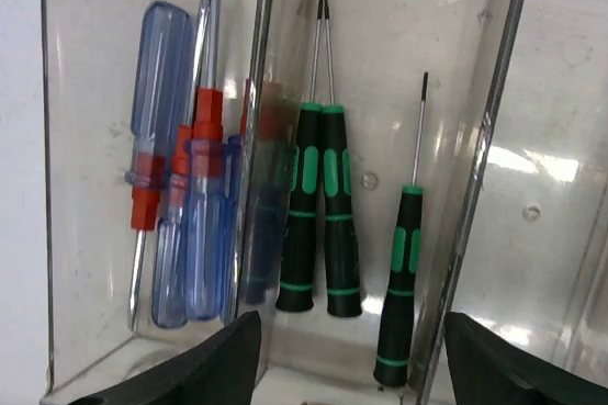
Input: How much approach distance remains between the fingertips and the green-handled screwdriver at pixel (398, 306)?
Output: 3.8 cm forward.
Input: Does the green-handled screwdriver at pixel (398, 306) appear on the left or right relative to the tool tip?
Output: Right, judging by the image.
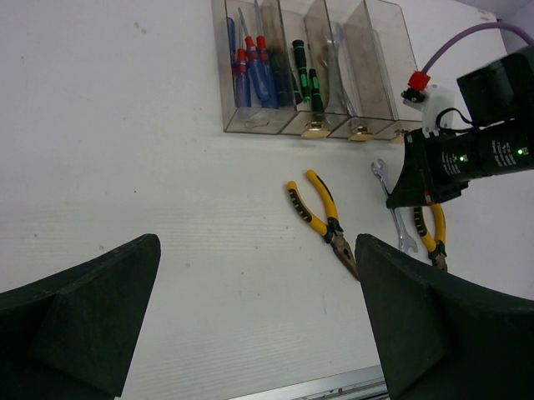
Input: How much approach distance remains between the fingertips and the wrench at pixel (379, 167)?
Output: 28.5 cm forward.
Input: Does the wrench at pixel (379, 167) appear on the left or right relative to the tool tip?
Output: Right, judging by the image.
